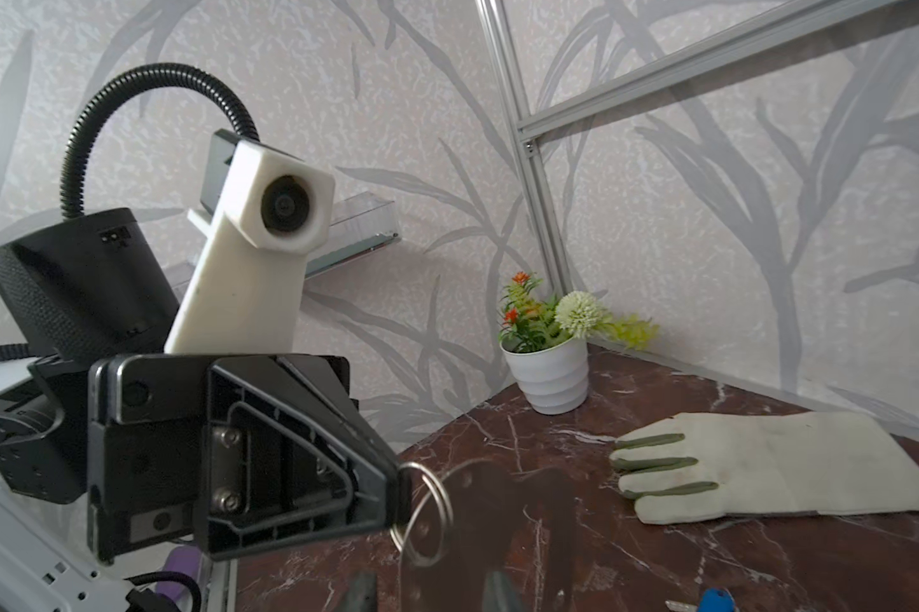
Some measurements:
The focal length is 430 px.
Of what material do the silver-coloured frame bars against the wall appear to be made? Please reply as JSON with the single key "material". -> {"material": "metal"}
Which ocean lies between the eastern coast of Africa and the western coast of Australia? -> The Indian Ocean lies between the eastern coast of Africa and the western coast of Australia.
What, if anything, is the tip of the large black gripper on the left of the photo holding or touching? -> The tip of the black gripper is at silver-coloured metal rings.
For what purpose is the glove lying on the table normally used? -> Protecting the hand during work
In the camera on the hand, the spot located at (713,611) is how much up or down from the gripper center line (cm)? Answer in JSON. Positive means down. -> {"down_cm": 25.7}
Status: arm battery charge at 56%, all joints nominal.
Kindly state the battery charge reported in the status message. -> The reported battery charge is 56%.
